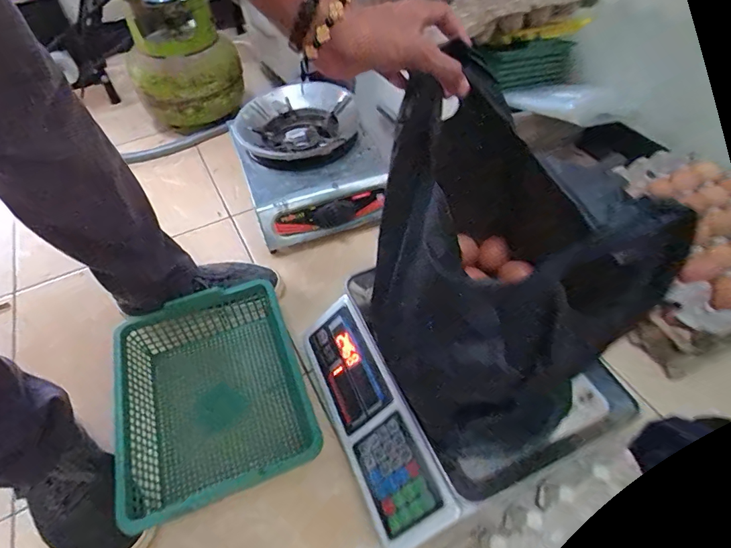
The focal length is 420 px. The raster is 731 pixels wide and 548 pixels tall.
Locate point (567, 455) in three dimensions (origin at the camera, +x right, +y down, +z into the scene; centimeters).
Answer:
(22.0, 19.8, 46.0)

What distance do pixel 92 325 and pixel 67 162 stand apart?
46.2 centimetres

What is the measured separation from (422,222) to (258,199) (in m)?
0.443

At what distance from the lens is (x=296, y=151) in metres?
0.847

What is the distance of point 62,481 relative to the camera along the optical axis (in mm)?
484

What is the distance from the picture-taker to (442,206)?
412 millimetres

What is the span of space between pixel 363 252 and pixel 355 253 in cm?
1.9

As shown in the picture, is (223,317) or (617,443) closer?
(617,443)

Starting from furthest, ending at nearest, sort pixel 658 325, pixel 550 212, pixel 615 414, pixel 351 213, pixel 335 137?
1. pixel 335 137
2. pixel 351 213
3. pixel 658 325
4. pixel 615 414
5. pixel 550 212

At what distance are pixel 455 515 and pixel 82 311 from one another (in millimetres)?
768

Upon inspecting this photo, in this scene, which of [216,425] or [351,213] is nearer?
[216,425]

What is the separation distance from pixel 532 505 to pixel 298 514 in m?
0.284

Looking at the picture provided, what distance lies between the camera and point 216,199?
929 mm

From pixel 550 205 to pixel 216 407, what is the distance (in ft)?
1.712

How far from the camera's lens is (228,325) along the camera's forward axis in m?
0.688

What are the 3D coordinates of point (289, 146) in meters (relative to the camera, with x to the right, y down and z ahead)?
(-0.155, -0.260, 0.860)

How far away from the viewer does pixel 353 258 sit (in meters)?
0.863

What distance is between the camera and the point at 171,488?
0.536m

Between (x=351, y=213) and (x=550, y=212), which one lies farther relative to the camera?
(x=351, y=213)

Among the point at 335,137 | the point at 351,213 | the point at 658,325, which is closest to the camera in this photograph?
the point at 658,325

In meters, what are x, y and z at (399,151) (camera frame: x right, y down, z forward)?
(0.033, -0.118, 0.408)

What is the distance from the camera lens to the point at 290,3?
0.310 metres

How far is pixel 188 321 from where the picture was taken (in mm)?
658
